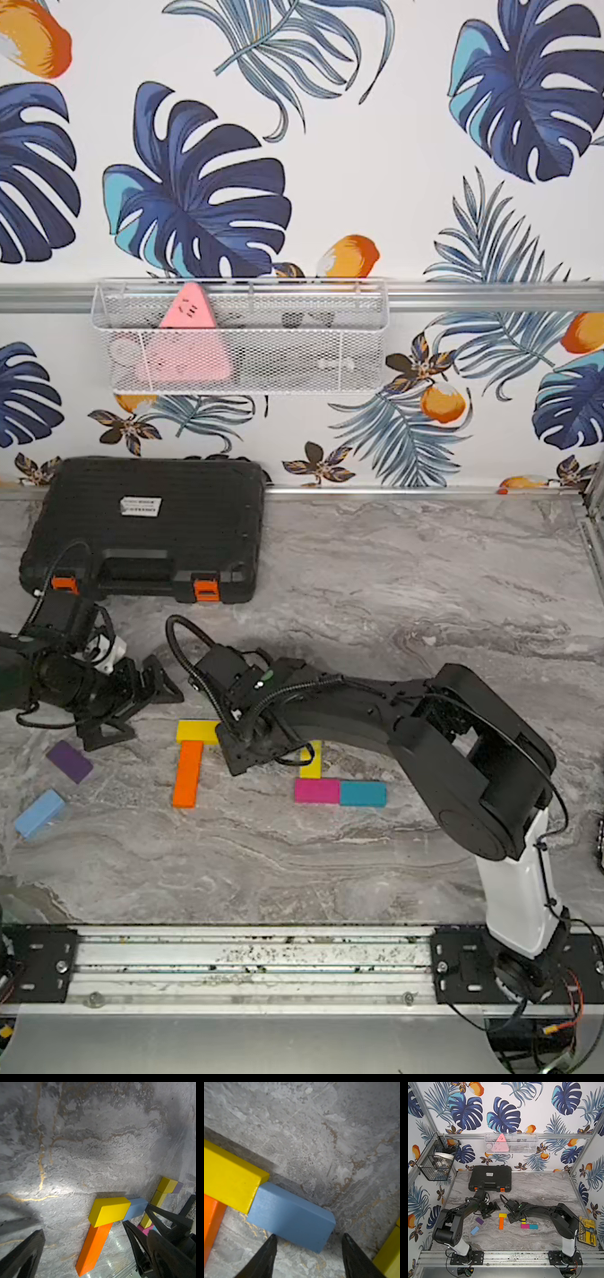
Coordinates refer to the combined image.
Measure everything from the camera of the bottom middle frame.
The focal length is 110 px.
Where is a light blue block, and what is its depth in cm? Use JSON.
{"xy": [292, 1218], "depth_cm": 7.9}
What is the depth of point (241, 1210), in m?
0.080
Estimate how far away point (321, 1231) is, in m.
0.080
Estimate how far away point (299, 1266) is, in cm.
10.5
